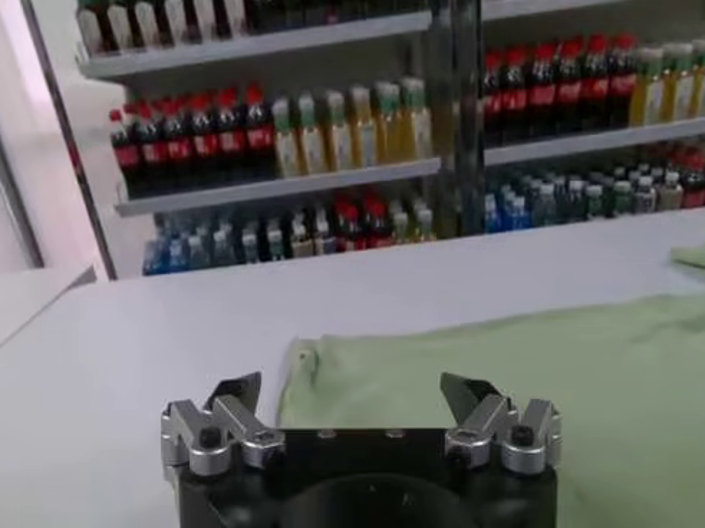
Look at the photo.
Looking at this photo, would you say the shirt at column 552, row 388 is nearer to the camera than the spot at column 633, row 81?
Yes.
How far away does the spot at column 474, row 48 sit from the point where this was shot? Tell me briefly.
It's 112.7 cm away.
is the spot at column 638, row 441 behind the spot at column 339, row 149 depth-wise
No.
